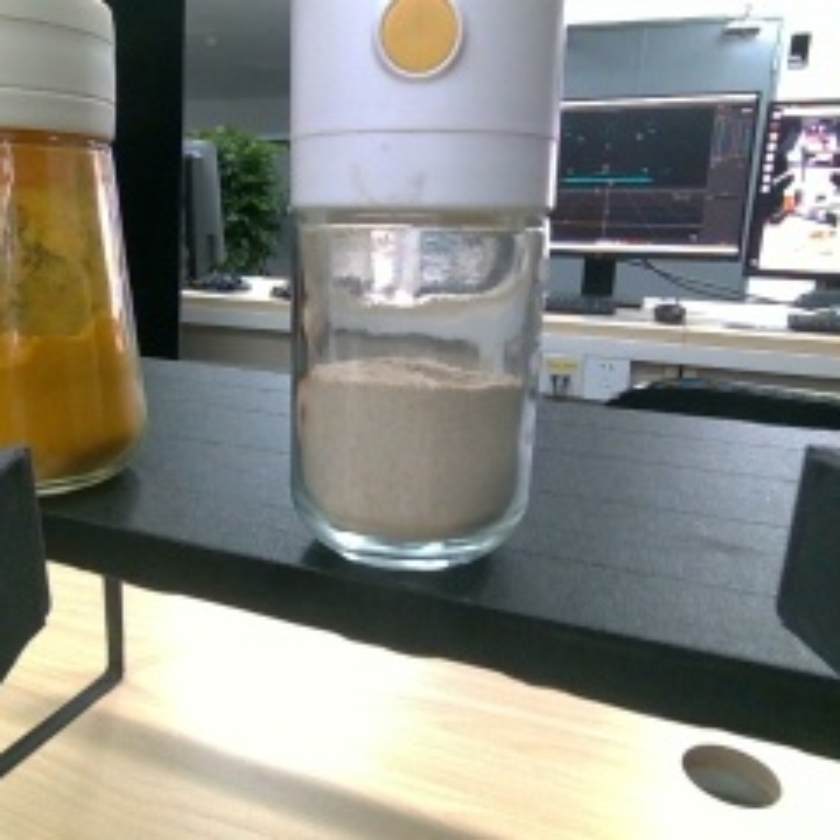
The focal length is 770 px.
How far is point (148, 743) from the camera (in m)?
0.429
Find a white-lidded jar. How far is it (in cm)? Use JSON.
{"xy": [428, 78], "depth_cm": 15.3}
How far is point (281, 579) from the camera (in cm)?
17.7
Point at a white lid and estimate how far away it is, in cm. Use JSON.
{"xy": [5, 61], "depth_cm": 20.6}
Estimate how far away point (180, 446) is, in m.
0.269
